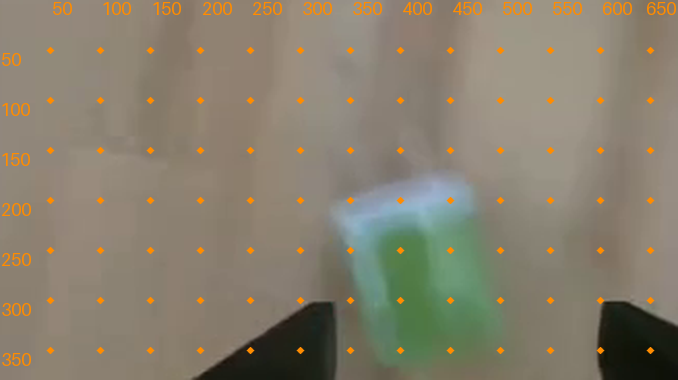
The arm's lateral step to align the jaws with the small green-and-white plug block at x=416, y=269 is 0.7 centimetres left.
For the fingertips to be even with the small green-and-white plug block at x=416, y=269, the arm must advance 2.9 centimetres.
